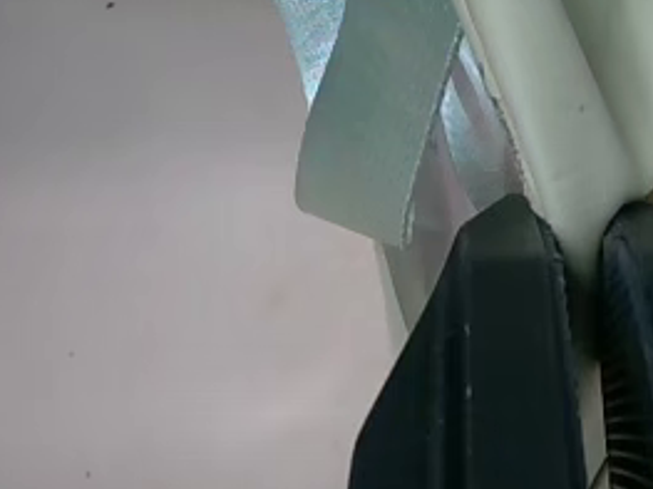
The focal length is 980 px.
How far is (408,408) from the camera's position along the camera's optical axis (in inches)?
2.74

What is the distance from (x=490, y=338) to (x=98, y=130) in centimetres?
21.8

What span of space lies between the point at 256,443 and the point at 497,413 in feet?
0.550

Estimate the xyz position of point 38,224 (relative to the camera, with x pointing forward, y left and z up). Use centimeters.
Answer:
(26.3, 7.2, 0.6)

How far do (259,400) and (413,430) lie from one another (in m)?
0.167

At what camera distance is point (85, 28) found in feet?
0.948

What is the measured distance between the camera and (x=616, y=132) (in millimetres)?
86

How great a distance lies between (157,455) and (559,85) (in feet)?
0.554

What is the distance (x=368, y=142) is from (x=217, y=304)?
0.108 metres

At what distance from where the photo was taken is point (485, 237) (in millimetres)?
80

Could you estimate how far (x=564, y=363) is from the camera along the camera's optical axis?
0.225 feet

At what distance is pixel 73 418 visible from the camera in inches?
9.42

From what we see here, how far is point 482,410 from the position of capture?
0.066m

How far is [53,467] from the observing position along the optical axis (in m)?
0.235

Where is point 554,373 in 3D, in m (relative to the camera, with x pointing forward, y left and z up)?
(0.068, -0.016, -0.009)

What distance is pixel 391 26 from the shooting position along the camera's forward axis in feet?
0.399

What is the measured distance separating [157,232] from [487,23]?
179mm

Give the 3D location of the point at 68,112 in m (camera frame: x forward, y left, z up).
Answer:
(0.277, 0.069, 0.036)
